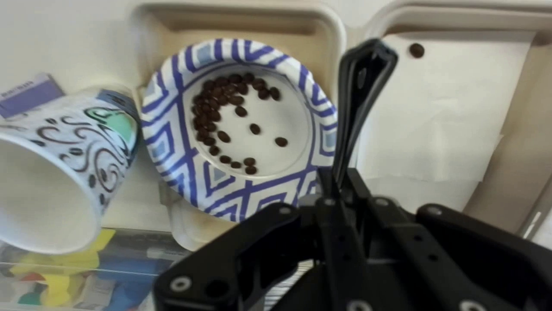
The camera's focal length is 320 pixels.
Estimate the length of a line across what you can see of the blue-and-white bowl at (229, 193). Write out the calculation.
Real size ≈ 13.9 cm
Edge pixels: (149, 153), (327, 98)
Size in pixels = √((327 − 149)² + (153 − 98)²) = 186 px
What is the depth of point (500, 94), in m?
0.238
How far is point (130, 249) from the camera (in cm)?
34.0
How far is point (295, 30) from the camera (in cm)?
21.5
